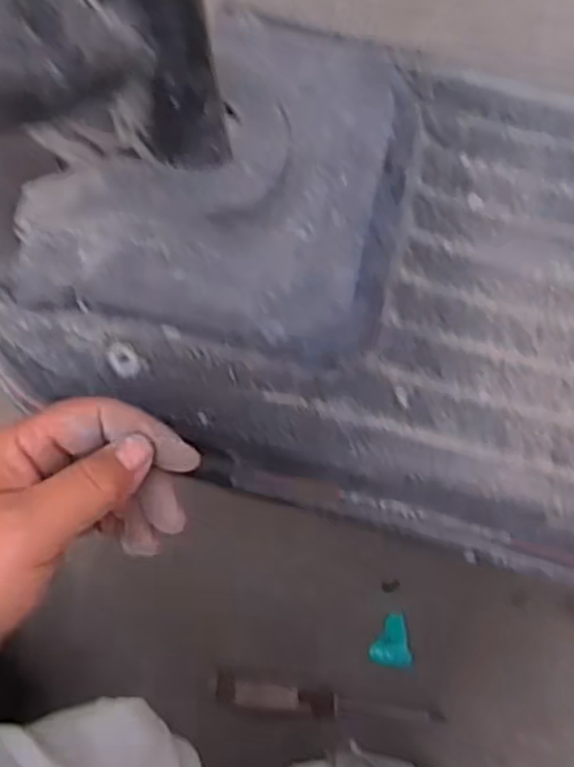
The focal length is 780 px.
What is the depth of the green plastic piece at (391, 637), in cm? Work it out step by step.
Edges: (393, 611), (393, 668)
Actual span ≈ 5.1 cm
Span in the image = 668 − 611 = 57 px
Distance from the camera = focal length × actual span / span in the image = 780 × 5.1 / 57 = 69.8 cm
